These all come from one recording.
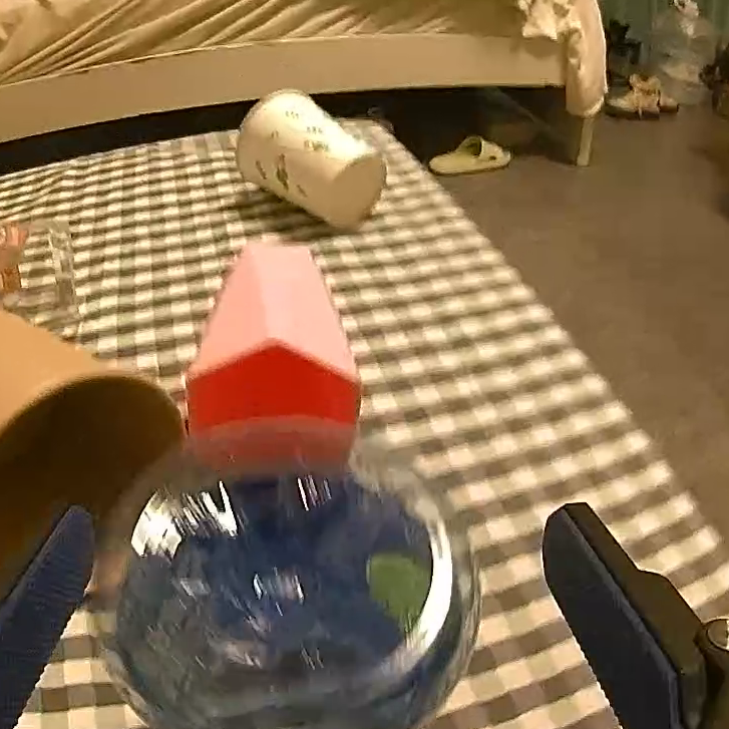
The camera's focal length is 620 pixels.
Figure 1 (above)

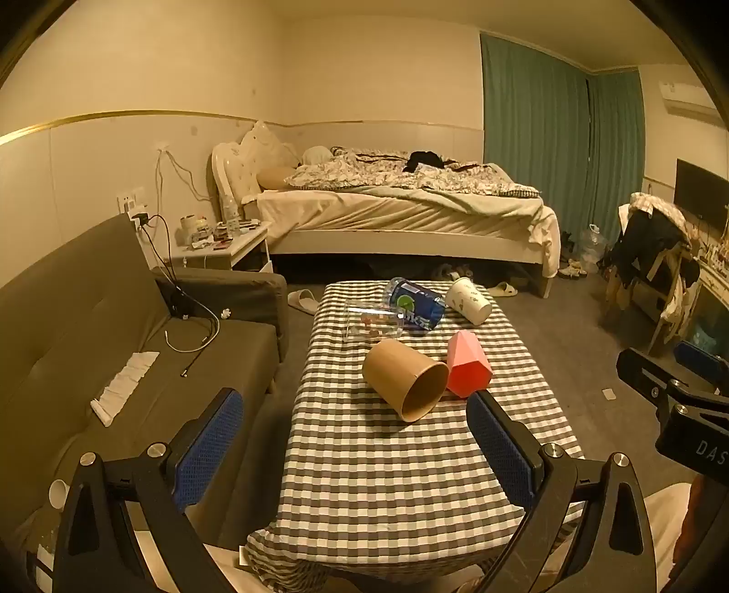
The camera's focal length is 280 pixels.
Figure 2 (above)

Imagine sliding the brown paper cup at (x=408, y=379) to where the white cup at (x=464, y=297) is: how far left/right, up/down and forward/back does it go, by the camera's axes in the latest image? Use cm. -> 15.2 right, 10.5 up, 20.7 forward
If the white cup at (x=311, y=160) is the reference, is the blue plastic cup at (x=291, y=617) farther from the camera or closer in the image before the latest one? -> closer
